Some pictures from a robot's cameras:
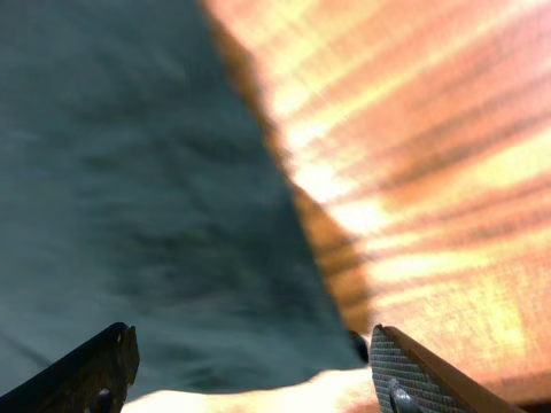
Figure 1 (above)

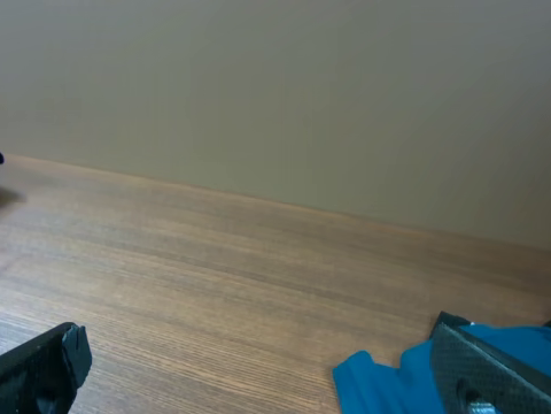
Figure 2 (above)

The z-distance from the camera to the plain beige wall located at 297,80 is fifty-five centimetres.
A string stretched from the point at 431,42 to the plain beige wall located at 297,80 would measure eighteen centimetres.
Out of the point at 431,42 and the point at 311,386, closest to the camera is the point at 311,386.
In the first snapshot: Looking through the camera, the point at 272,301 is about fourteen centimetres away.
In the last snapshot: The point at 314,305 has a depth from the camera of forty-one centimetres.
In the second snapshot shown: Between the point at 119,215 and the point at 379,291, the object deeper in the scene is the point at 119,215.
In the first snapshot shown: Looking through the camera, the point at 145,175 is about eleven centimetres away.
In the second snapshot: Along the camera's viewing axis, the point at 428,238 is fifty-eight centimetres out.
